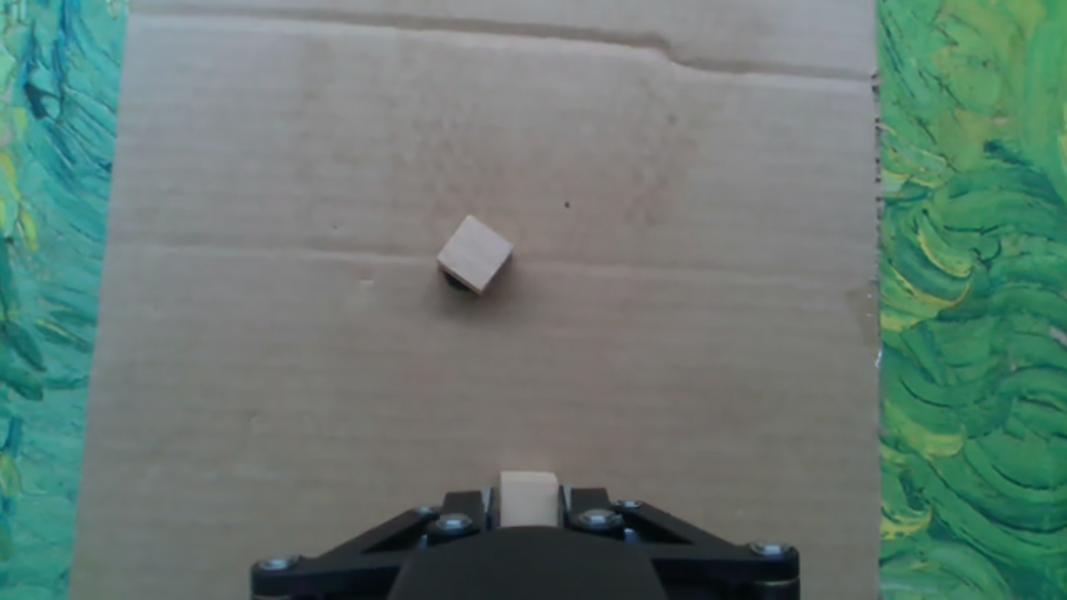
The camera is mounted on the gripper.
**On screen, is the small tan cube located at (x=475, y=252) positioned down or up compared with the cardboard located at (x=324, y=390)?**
Up.

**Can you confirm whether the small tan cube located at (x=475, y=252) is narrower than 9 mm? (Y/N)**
N.

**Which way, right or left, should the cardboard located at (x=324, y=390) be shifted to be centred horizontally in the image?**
Right.

